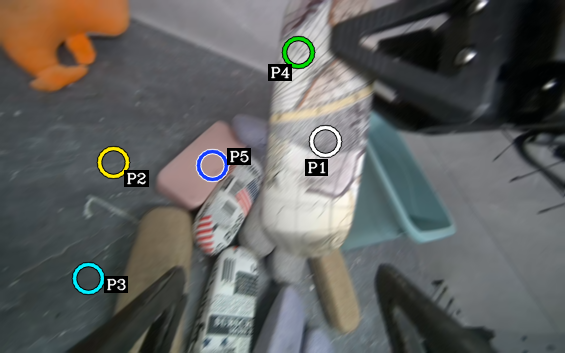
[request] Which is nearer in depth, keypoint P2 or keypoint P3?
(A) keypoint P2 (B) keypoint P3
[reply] B
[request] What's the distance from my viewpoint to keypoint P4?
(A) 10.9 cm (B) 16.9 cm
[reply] A
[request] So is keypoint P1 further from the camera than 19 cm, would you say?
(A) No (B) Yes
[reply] A
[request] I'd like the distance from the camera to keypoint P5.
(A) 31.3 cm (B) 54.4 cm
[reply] A
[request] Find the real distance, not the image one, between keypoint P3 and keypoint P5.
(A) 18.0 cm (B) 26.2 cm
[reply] A
